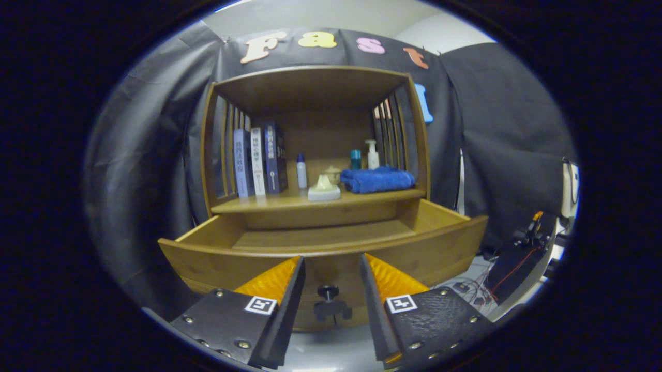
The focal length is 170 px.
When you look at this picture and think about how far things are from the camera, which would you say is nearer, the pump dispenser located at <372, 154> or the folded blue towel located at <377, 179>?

folded blue towel

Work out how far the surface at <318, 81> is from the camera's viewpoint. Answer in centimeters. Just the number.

38.6

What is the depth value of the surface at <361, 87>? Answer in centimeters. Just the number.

43.5

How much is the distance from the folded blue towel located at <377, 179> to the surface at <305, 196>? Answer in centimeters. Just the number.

19.4

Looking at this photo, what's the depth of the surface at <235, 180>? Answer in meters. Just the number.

0.470

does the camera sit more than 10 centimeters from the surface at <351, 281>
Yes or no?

Yes.

